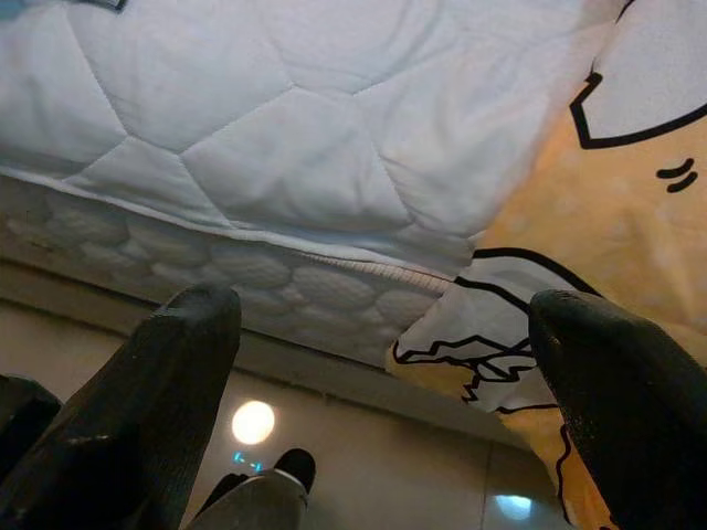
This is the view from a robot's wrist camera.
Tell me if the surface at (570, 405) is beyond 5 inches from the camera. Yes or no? No
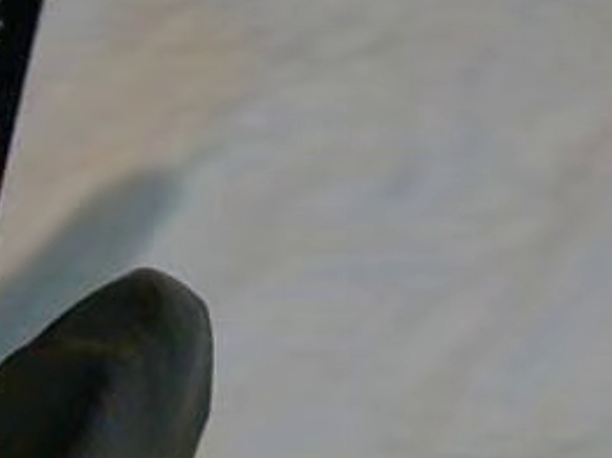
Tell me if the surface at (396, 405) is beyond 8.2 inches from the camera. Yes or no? Yes
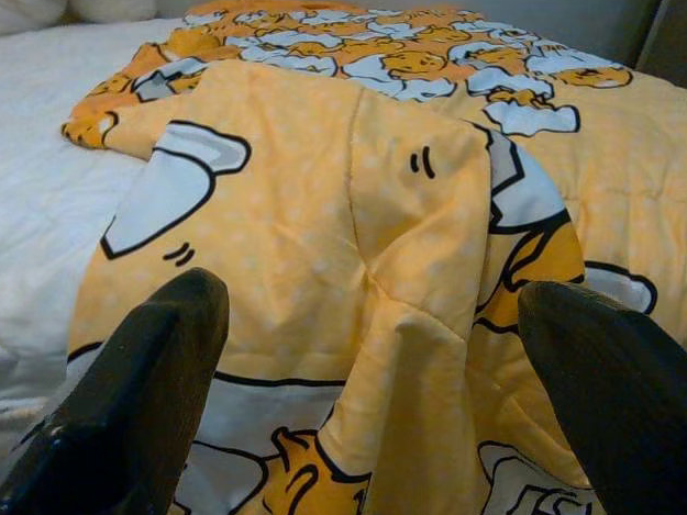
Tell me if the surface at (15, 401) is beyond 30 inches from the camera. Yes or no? No
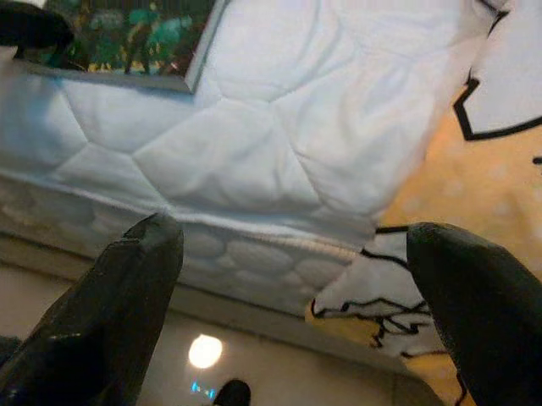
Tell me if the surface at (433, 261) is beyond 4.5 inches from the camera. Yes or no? No
